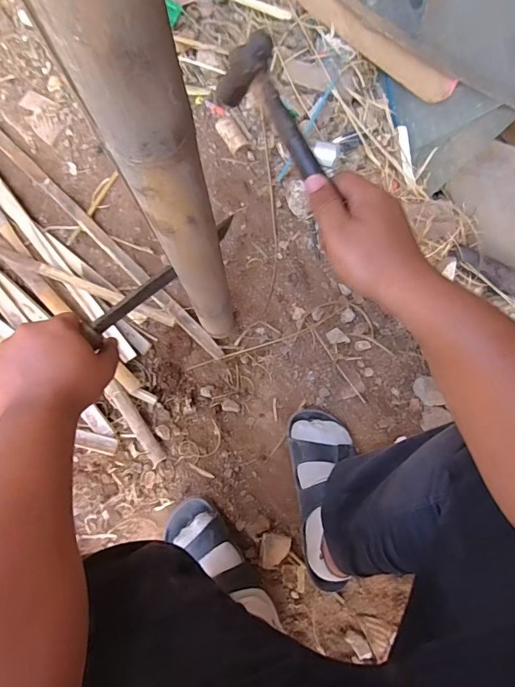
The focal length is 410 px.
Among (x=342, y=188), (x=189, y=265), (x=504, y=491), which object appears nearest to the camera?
(x=504, y=491)

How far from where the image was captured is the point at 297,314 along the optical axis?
73.6cm

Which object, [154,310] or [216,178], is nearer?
[154,310]

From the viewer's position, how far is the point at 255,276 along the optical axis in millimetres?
767

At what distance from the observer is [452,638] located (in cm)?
33.1

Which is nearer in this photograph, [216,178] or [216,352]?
[216,352]

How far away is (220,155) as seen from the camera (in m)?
0.806

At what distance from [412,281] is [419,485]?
22.3cm

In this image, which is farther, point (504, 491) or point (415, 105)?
point (415, 105)

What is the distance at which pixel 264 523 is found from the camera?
66.6 centimetres

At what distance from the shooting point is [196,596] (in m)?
0.348

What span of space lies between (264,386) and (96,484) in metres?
0.325

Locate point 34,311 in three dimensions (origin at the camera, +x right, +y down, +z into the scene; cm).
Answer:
(-39.7, -5.7, 75.1)

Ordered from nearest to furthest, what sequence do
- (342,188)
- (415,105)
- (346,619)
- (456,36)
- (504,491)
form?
(504,491)
(342,188)
(456,36)
(346,619)
(415,105)

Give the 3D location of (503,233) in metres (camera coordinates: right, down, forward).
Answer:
(0.428, -0.190, 0.702)

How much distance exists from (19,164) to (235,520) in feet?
2.587

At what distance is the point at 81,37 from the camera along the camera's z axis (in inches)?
7.46

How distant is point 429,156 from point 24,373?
0.697 meters

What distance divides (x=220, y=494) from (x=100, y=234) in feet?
1.700

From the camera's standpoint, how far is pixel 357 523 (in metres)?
0.520

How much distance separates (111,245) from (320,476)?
552mm

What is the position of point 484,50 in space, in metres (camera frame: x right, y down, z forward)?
(0.314, -0.406, 0.559)

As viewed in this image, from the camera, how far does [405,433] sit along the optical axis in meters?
0.691
